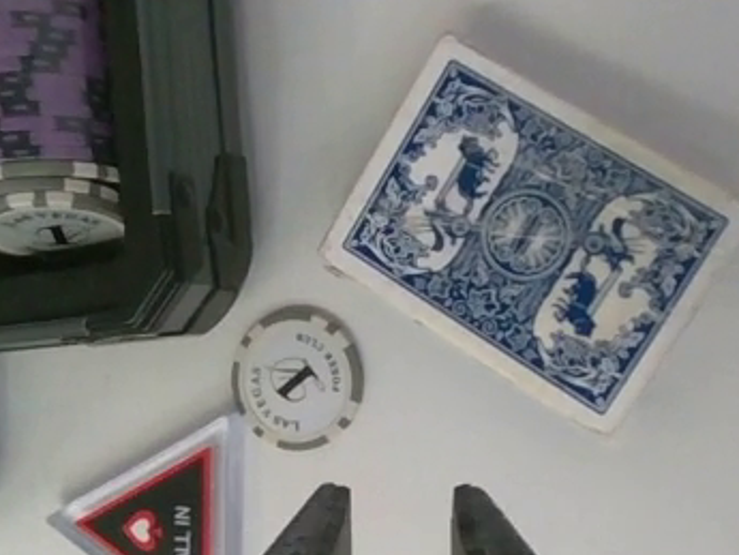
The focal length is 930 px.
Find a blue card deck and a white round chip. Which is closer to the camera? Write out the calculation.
Blue card deck: pixel (525, 226), depth ≈ 22.9 cm
White round chip: pixel (298, 369), depth ≈ 26.7 cm
Depths: 22.9 < 26.7
Answer: blue card deck
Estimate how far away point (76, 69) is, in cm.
21.7
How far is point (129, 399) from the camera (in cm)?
28.4
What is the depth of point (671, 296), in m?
0.220
